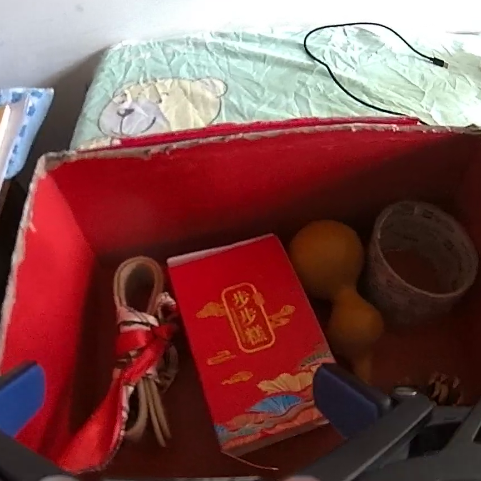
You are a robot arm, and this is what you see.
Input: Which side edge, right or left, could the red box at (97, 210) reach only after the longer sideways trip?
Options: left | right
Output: right
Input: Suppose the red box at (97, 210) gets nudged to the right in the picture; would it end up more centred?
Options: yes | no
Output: yes
